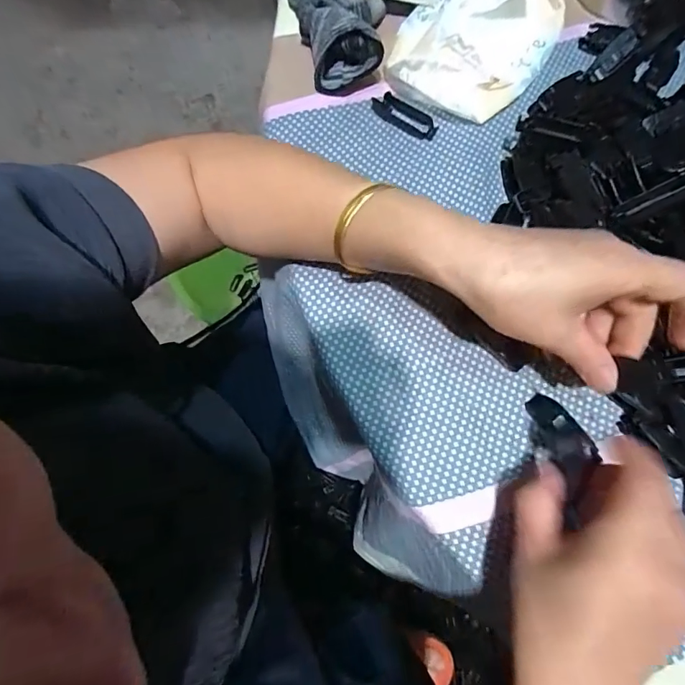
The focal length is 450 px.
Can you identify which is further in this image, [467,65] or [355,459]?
[355,459]

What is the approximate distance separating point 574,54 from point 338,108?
0.210 m

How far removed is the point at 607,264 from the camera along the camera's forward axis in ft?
0.676

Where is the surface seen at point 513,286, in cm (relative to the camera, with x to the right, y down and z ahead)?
(8.0, -2.6, 20.9)

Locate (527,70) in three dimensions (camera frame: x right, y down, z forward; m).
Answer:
(0.150, -0.220, 0.361)

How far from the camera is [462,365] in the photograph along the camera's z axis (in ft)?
1.012

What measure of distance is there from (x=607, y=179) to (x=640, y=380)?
134 millimetres

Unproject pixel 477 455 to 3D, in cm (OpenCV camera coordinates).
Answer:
(8.7, 7.3, 28.9)

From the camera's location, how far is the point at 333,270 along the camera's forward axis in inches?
12.85

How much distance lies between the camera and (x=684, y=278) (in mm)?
204

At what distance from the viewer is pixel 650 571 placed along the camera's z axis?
0.191 metres

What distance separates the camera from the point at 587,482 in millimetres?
249

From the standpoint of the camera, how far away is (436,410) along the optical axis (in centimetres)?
29.9

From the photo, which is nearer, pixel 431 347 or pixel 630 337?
pixel 630 337

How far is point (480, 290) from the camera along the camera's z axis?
219mm

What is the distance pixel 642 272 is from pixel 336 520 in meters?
0.717

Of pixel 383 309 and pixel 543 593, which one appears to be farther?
pixel 383 309

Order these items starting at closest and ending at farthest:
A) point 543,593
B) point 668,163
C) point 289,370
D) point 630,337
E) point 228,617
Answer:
1. point 543,593
2. point 630,337
3. point 668,163
4. point 228,617
5. point 289,370

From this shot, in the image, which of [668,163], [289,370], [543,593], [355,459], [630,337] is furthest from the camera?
[355,459]

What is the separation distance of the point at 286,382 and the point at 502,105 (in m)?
0.335

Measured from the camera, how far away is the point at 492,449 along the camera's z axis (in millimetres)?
291

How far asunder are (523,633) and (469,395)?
13.8 cm

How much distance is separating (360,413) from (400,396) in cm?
3.0
